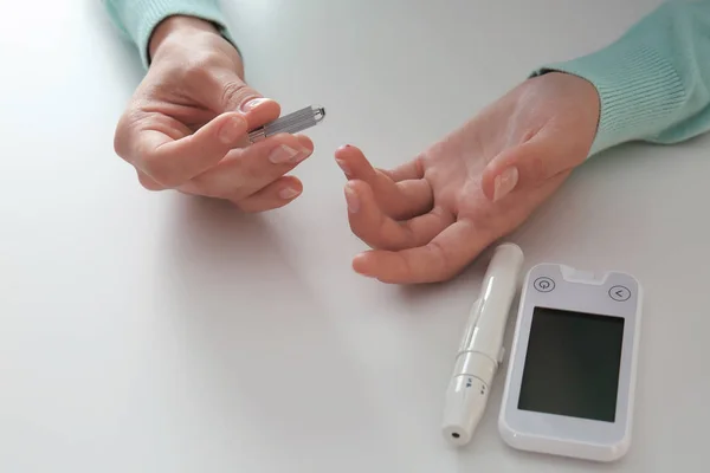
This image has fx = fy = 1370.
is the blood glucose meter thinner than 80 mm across yep
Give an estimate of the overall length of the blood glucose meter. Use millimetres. 87 mm
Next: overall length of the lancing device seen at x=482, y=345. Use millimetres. 99 mm
